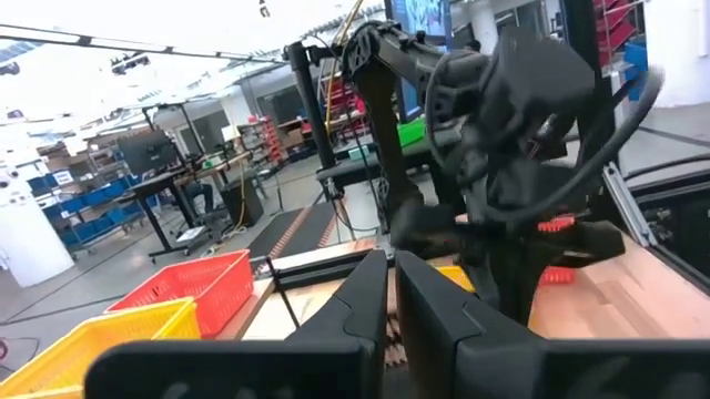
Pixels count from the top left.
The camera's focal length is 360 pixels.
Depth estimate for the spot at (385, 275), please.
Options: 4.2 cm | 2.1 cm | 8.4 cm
8.4 cm
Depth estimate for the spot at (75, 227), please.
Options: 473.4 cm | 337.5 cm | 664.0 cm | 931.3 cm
473.4 cm
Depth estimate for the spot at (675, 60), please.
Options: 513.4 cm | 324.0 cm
324.0 cm
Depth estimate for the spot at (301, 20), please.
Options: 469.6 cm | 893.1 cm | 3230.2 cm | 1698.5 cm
469.6 cm
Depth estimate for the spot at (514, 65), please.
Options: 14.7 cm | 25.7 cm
25.7 cm
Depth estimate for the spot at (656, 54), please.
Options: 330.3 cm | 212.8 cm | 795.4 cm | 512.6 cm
330.3 cm
